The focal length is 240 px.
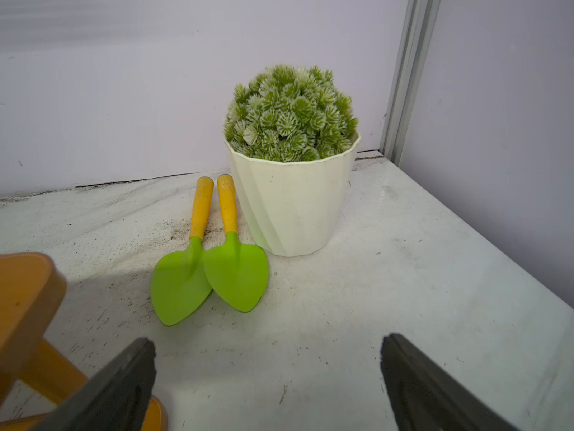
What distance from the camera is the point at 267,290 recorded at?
0.827ft

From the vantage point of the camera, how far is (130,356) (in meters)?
0.08

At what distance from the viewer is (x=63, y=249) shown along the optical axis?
29.1 cm

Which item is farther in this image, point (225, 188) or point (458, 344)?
point (225, 188)

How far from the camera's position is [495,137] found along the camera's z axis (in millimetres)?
315

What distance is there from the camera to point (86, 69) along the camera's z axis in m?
0.32

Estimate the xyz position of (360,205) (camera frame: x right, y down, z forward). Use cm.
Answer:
(10.6, -1.5, 36.7)

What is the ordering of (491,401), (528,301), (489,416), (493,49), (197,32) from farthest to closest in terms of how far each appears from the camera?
(197,32), (493,49), (528,301), (491,401), (489,416)

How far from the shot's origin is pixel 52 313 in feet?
0.26

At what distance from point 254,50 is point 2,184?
48.1cm

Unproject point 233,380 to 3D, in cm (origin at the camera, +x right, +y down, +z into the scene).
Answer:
(-4.3, 12.0, 18.7)

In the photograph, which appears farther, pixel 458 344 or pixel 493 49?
pixel 493 49

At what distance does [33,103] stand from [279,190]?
41.4 centimetres

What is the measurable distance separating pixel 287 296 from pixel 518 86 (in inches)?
12.90

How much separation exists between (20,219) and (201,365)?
382 mm

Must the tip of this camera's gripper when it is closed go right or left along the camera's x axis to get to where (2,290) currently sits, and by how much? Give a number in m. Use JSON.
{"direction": "left", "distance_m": 0.090}

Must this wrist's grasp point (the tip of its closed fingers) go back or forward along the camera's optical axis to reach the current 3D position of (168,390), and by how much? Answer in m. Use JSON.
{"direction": "forward", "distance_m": 0.084}

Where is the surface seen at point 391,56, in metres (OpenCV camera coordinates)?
(0.173, -0.249, 0.416)

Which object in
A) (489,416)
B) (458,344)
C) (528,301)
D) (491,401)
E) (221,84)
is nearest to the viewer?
(489,416)

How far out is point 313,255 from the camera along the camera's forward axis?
0.29 meters

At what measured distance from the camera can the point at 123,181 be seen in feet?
1.38

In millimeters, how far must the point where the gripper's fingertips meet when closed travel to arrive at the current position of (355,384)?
132

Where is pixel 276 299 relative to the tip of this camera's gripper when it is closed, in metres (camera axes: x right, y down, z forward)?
(-0.004, 0.029, 0.149)

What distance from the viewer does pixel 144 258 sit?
282mm

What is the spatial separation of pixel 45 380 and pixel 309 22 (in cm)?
44.5

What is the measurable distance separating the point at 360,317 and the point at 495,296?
13.5 centimetres

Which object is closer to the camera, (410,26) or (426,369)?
(426,369)
